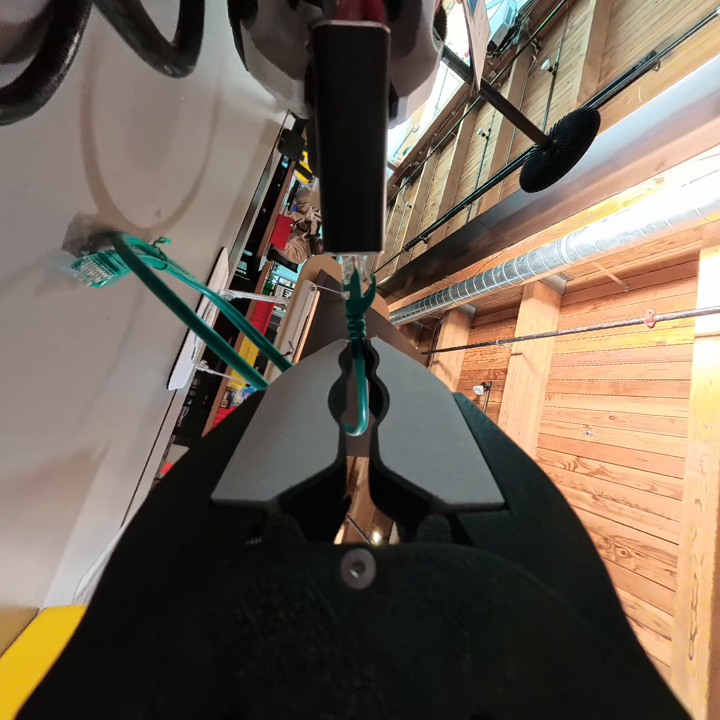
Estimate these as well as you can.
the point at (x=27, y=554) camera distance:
189 millimetres
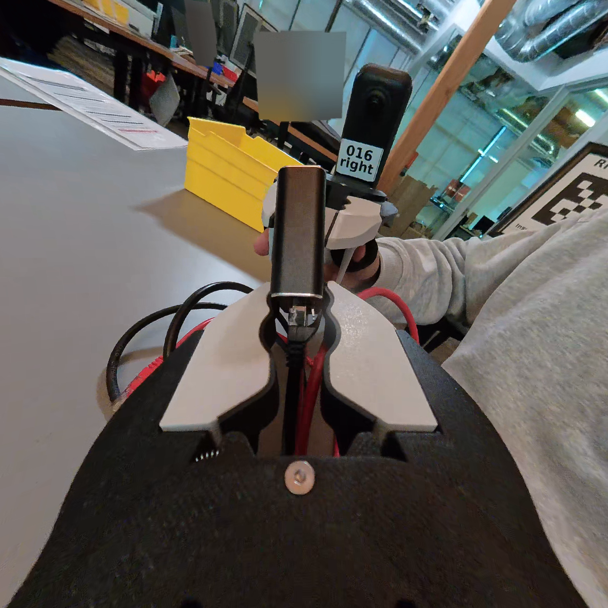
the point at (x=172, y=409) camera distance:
67 millimetres
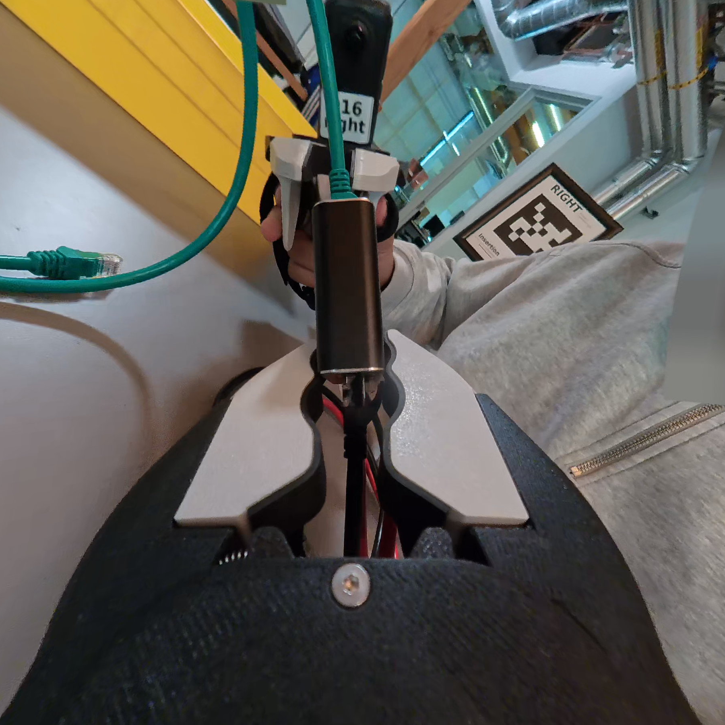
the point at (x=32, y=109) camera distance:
209 millimetres
